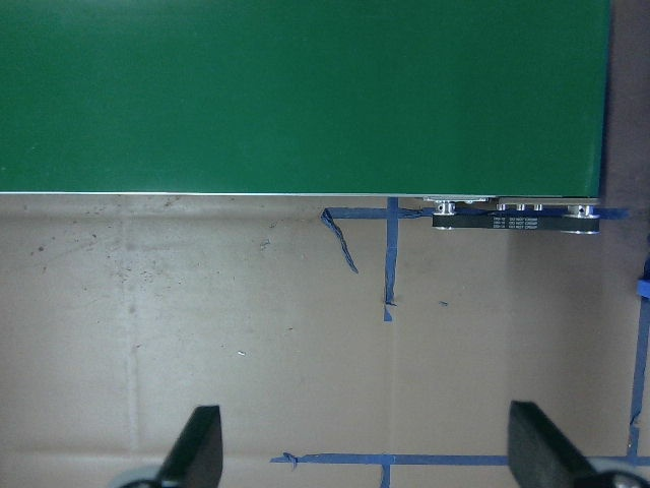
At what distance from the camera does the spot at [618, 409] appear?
44.8 centimeters
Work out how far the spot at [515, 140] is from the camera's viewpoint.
35.6 centimeters
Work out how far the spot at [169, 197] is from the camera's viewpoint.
43.6 centimeters
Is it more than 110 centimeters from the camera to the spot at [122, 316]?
no
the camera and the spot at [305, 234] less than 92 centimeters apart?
yes
